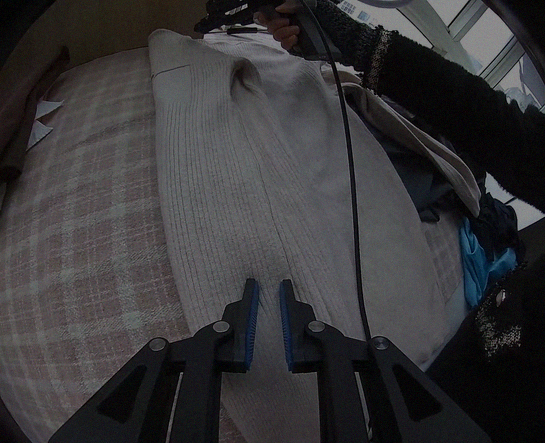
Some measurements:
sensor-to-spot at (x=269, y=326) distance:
10.8 cm
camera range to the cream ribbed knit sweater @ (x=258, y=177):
14.0 cm
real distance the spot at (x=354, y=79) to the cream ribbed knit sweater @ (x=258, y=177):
26.9 cm
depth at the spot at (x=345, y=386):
4.6 cm
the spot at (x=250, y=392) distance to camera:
9.0 cm
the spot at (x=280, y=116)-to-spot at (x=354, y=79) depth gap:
4.7 cm
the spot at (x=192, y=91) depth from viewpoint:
15.6 cm
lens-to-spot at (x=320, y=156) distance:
19.1 cm
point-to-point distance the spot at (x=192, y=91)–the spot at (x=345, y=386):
22.9 cm
